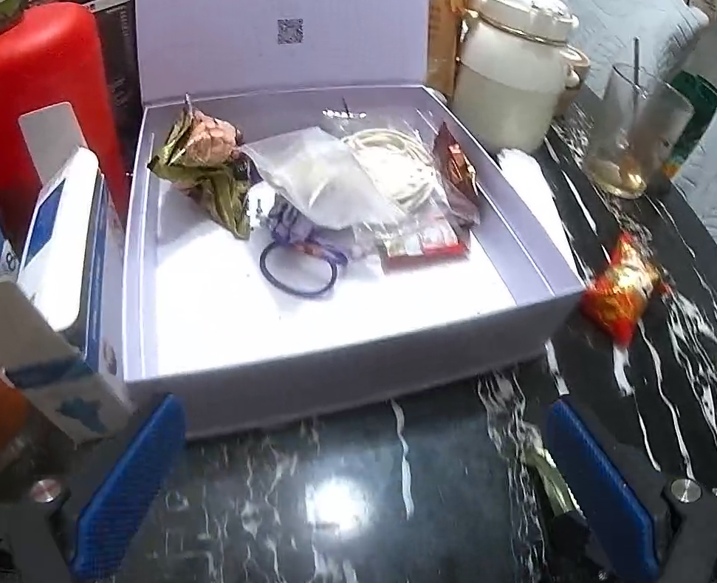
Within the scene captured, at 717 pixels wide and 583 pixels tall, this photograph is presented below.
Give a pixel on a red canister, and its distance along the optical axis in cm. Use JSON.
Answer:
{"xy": [32, 97], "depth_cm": 16.4}

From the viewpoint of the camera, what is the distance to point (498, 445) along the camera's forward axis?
21.7 centimetres

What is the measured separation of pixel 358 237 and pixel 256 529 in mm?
181

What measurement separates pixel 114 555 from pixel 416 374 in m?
0.168

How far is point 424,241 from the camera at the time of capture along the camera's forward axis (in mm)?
289

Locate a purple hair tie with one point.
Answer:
(297, 275)

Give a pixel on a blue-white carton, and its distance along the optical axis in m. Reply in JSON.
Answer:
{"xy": [61, 282], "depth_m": 0.143}

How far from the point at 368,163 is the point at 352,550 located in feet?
0.730

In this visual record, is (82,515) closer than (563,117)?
Yes

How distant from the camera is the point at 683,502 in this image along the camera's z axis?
0.063m

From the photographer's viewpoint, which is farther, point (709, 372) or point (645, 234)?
point (645, 234)

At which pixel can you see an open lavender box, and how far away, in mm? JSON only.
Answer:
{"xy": [349, 356], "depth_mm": 185}

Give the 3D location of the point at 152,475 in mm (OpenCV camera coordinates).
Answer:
(-48, 43, 92)

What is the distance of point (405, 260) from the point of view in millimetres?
282

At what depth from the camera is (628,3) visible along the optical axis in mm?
525

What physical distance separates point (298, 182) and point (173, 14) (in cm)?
17.1

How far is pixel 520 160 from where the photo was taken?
349mm

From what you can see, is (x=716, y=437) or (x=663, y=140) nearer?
(x=716, y=437)

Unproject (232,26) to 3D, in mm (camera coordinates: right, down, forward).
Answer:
(-90, -186, 272)

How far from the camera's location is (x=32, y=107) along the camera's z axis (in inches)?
6.57

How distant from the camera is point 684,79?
57.49 inches

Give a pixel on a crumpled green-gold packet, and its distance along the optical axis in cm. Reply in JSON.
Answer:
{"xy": [209, 171], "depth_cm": 27.0}

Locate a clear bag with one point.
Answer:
[320, 186]
